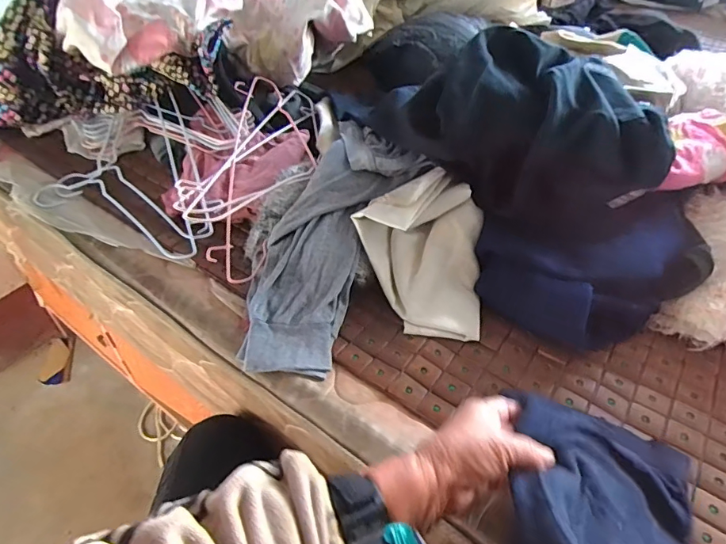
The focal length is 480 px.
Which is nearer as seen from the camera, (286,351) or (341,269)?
(286,351)

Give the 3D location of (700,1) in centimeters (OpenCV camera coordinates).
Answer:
(100.5, -80.7, 144.2)

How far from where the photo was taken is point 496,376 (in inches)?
21.87

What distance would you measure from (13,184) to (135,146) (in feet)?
0.63

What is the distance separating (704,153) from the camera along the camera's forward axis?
650 mm

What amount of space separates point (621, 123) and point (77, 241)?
75.0cm

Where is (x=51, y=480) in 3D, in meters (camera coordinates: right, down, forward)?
(-0.662, 0.443, 1.022)

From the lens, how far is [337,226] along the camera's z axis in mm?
641

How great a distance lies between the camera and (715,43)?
1.34 meters

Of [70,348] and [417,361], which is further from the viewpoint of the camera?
[70,348]

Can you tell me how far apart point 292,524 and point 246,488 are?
0.04 m

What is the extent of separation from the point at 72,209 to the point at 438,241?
1.805ft

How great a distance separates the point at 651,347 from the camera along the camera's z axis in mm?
589

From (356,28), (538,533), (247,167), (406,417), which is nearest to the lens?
(538,533)

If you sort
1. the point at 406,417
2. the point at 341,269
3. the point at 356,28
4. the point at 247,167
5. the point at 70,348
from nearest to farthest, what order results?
the point at 406,417 < the point at 341,269 < the point at 247,167 < the point at 356,28 < the point at 70,348

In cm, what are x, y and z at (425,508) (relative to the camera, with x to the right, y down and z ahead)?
(4.6, 17.4, 35.3)

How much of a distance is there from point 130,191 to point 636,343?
763 mm

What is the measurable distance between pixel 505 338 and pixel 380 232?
20.9 centimetres

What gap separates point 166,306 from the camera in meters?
0.61

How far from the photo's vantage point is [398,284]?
24.55 inches

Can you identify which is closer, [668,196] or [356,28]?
[668,196]

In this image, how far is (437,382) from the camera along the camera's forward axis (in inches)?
21.63

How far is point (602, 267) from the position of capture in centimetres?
59.6
